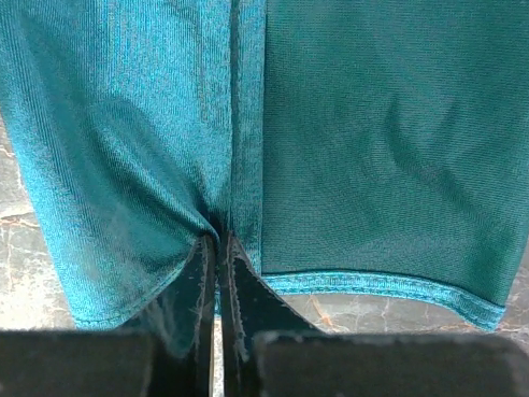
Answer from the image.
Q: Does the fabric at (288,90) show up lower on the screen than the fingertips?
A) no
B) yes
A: A
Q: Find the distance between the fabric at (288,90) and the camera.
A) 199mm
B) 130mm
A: B
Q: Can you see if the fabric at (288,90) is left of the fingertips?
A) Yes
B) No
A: B
